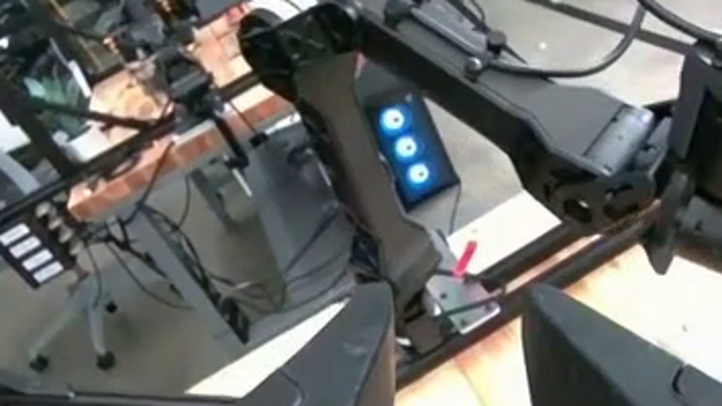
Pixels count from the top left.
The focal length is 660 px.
Work out how far the spot at pixel (517, 188) is from the camera's viewpoint. No need to be exact.
Answer:
~91 inches.
How far off is the spot at pixel (639, 121) from the spot at pixel (37, 192)? No need to be exact.
Answer:
~63 inches.
The spot at pixel (37, 192): more than 40 inches from the lens or not? Yes or no?
Answer:
Yes.
Along the viewing direction, how far away is the spot at pixel (612, 166)? No need to be exact.
Answer:
~13 inches.
